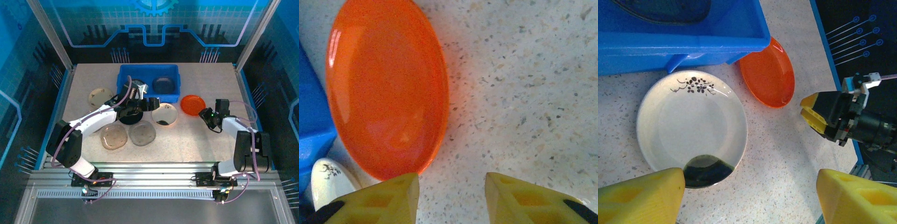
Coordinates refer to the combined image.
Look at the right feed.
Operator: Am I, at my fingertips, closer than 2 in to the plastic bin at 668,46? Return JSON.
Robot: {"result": false}
